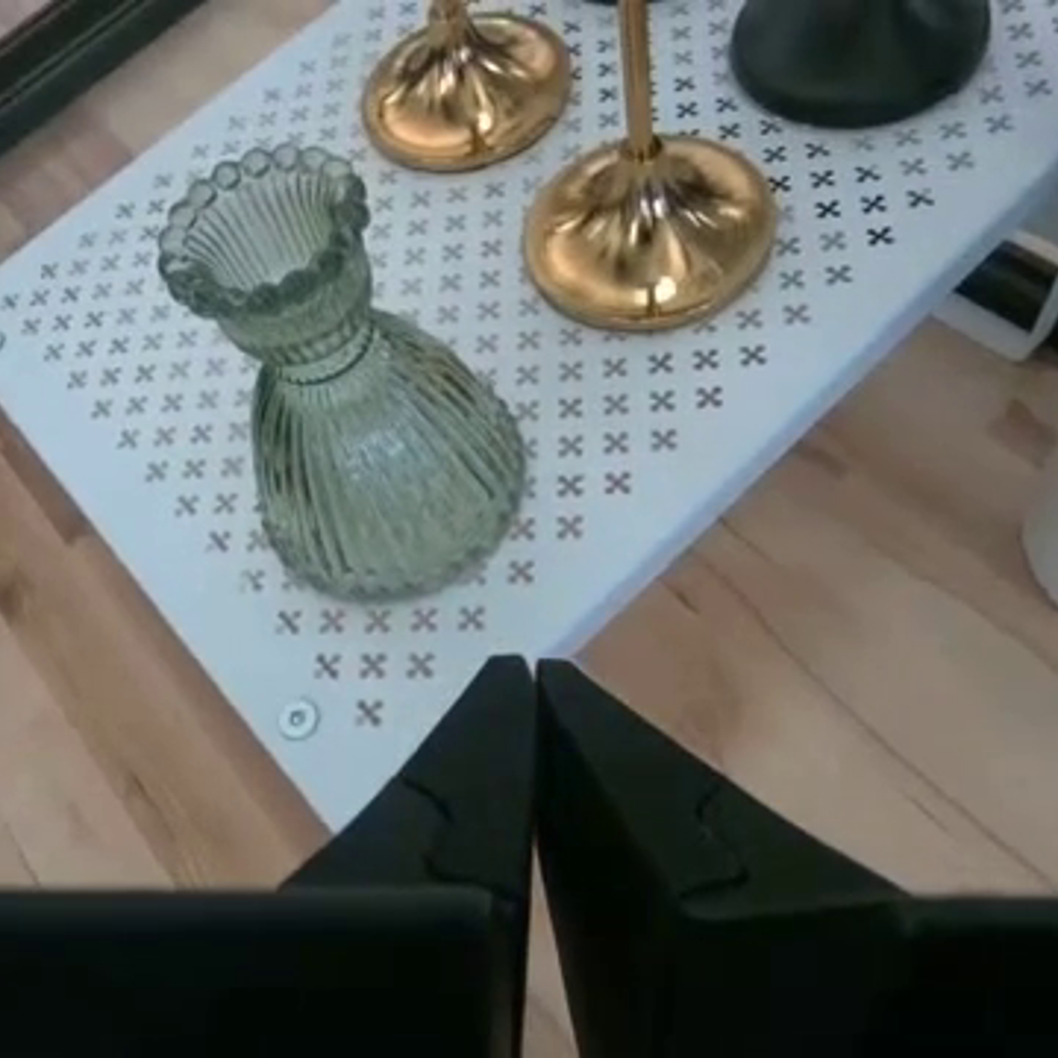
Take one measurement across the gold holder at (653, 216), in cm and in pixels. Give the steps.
Real size ≈ 5.3 cm
Edges: (593, 153), (774, 230)
Size in pixels = sqrt((774 - 593)^2 + (230 - 153)^2) = 197 px
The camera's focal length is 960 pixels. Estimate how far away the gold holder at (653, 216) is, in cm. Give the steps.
Depth = focal length * real size / size in pixels = 960 * 5.3 / 197 = 25.8 cm
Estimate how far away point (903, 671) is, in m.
0.346
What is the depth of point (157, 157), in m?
0.323
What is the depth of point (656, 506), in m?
0.224
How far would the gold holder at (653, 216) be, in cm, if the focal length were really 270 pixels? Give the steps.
Depth = focal length * real size / size in pixels = 270 * 5.3 / 197 = 7.3 cm
